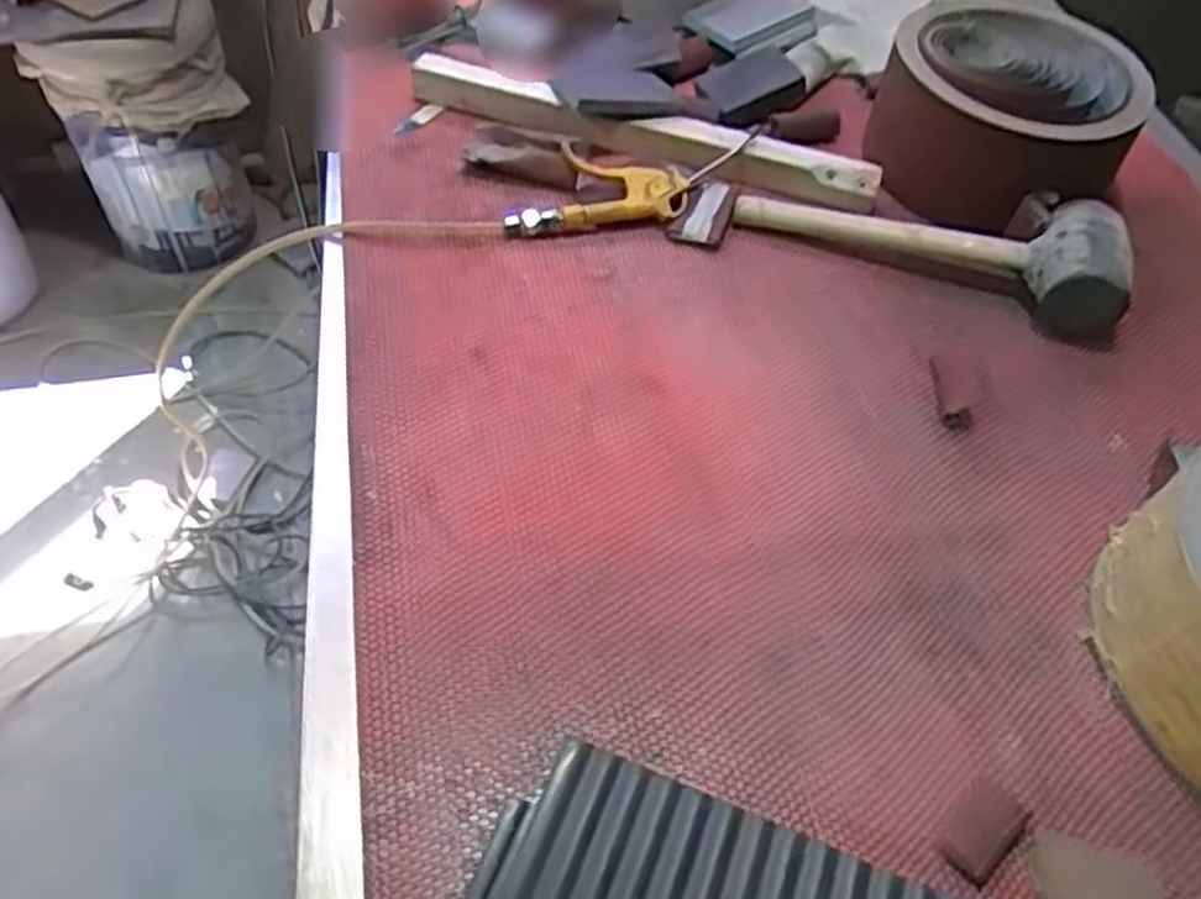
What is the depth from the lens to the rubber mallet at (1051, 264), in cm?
84.4
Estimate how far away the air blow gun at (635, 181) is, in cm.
88.8
